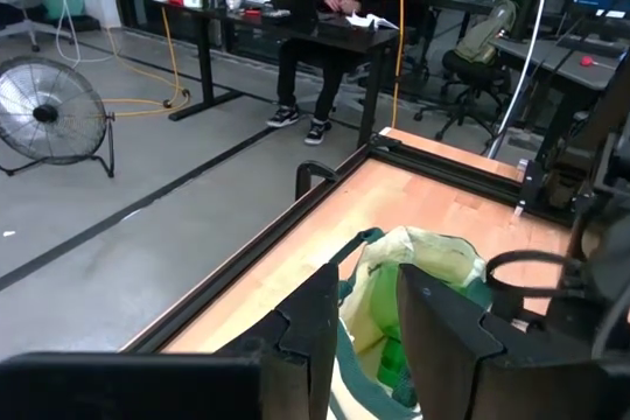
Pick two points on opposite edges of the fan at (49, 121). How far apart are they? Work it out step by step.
Real size ≈ 54.2 cm
Edge pixels: (49, 60), (49, 163)
Size in the image = 163 − 60 = 103 px
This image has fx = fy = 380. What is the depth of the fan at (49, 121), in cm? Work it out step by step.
Distance = focal length × real size ÷ size in the image = 380 × 54.2 ÷ 103 = 200.0 cm
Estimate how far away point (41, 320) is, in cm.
138.5
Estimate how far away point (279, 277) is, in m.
0.517
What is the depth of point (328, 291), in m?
0.085
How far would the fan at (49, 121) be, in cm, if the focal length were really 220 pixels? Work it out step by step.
Distance = focal length × real size ÷ size in the image = 220 × 54.2 ÷ 103 = 115.8 cm
